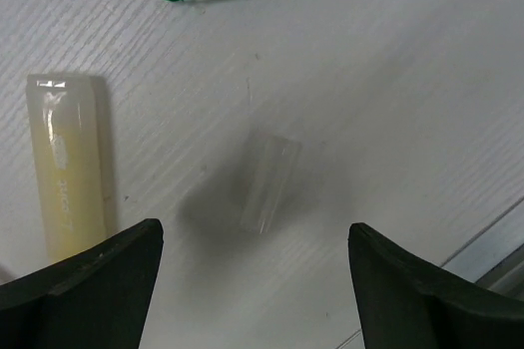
**How far do the arm's fingertips sit from the yellow marker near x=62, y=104?
[A] 8.3 centimetres
[B] 4.4 centimetres**
A

